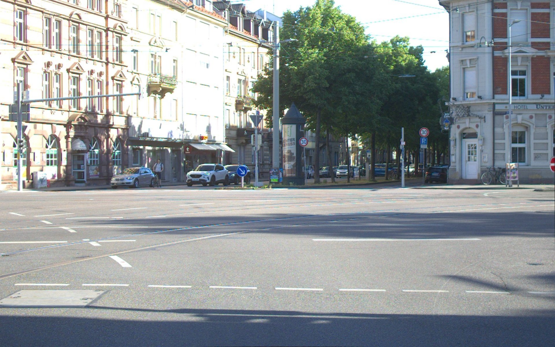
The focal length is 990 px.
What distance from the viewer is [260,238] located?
17.1 metres

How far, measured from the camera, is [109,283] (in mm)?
11210

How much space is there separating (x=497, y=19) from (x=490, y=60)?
7.91ft

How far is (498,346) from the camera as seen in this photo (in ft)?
26.0

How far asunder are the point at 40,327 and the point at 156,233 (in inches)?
389

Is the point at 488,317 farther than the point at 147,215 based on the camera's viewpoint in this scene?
No

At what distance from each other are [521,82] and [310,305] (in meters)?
56.3

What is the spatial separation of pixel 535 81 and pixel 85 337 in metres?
52.8

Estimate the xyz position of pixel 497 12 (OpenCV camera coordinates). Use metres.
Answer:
(12.85, -9.07, 57.50)

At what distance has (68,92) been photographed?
6716 cm

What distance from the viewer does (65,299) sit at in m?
9.78

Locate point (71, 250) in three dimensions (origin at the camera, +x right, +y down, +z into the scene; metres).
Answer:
(-3.08, 1.20, 14.90)

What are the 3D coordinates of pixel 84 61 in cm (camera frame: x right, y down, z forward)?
(-1331, -748, 6887)

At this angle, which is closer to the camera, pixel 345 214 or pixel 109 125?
pixel 345 214

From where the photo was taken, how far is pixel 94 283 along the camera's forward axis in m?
11.1

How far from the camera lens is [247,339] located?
8.00 meters

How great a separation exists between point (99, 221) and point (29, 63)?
139 ft

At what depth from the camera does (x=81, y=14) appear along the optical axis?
68.1 meters

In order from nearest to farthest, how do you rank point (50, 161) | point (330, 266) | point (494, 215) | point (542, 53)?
point (330, 266) → point (494, 215) → point (542, 53) → point (50, 161)

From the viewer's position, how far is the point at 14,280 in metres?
11.2

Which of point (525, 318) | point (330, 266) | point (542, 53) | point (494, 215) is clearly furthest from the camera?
point (542, 53)

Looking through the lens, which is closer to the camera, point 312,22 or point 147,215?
point 147,215

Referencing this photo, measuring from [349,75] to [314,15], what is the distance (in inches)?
190
